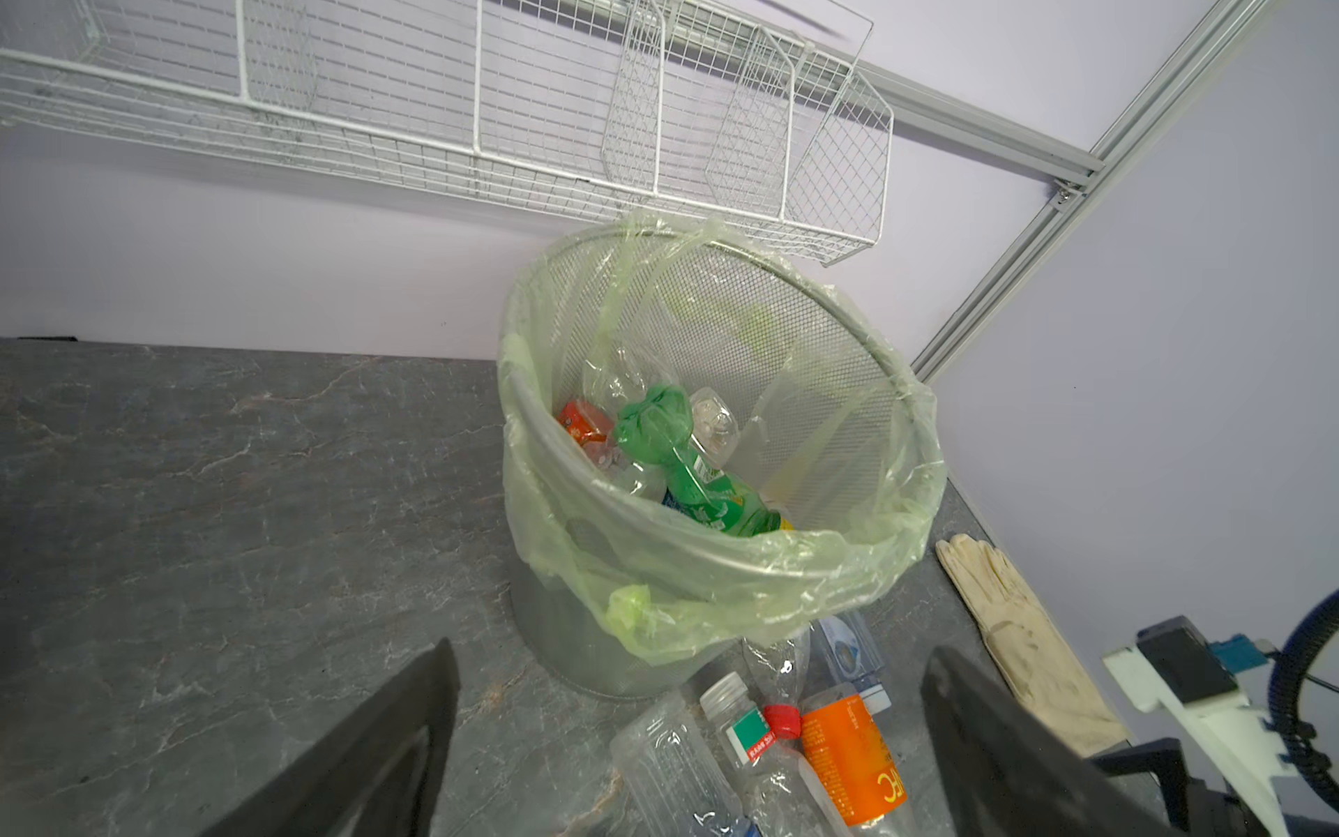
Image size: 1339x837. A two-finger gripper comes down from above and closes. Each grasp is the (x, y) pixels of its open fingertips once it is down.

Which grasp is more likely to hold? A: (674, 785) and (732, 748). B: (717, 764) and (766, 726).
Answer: B

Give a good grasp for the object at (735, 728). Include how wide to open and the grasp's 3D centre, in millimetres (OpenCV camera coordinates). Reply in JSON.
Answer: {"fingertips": [[725, 786], [739, 666]], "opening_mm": 90, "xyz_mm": [48, 254, 414]}

